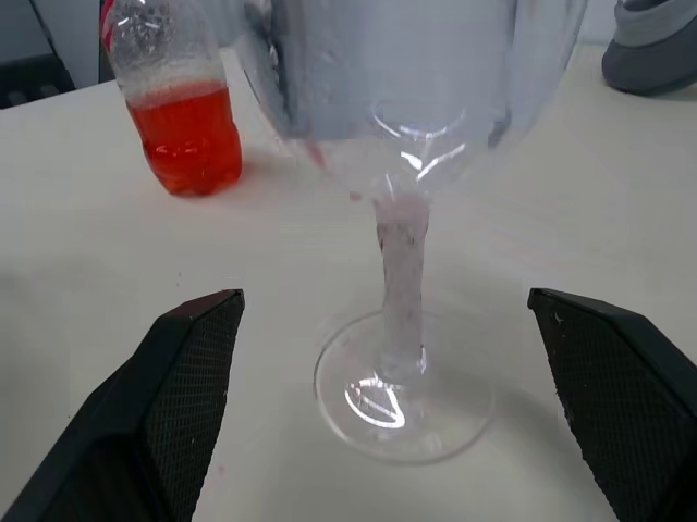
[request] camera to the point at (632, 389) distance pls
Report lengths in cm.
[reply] 6.7 centimeters
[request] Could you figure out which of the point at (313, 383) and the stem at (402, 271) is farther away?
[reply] the point at (313, 383)
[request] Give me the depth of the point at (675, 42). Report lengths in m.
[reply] 0.339 meters
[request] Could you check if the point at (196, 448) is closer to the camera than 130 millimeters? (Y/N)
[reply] Y
